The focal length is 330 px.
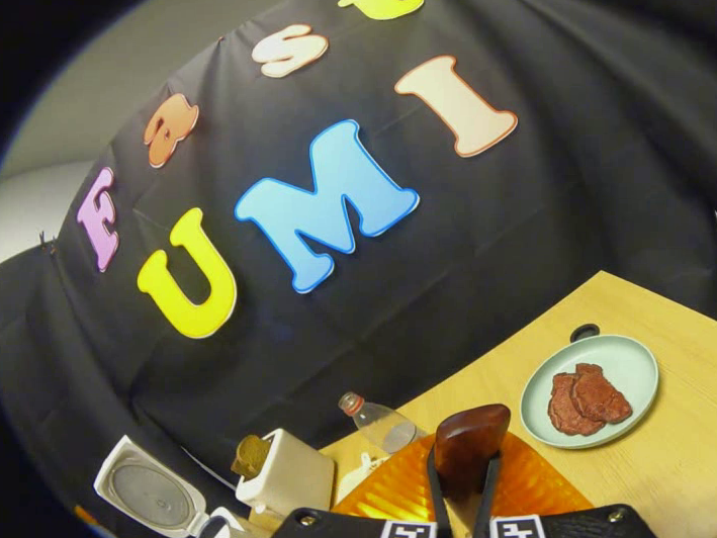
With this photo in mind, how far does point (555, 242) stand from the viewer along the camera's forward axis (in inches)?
23.69

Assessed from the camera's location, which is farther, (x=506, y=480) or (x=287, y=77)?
(x=287, y=77)

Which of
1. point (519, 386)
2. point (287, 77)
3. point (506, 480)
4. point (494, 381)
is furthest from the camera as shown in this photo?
point (287, 77)

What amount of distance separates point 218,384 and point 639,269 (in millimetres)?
1136

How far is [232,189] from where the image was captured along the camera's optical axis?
75.4cm

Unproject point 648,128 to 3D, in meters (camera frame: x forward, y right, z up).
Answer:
(0.436, 0.591, 0.388)

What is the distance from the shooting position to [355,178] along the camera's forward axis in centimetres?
68.8

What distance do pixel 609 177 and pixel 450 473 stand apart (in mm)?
726

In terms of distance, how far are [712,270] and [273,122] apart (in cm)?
114.8

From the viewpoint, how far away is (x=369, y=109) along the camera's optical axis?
668 mm

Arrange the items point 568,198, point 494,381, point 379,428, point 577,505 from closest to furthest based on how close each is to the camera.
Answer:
point 577,505 → point 379,428 → point 494,381 → point 568,198

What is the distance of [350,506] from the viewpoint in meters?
0.075

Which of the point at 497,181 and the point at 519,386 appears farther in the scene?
the point at 497,181

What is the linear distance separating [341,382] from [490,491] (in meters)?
0.718

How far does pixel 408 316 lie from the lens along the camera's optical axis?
692mm

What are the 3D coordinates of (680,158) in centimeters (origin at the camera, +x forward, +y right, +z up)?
(39.4, 64.2, 30.6)

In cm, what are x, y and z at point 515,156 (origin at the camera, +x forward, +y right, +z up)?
(60.2, 31.6, 28.6)

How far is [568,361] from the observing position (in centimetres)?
37.0

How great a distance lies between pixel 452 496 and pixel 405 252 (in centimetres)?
60.9

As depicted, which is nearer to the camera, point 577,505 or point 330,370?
point 577,505

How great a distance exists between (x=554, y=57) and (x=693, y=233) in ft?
1.921

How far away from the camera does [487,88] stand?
1.954 ft

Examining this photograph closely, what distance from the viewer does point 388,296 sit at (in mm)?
697
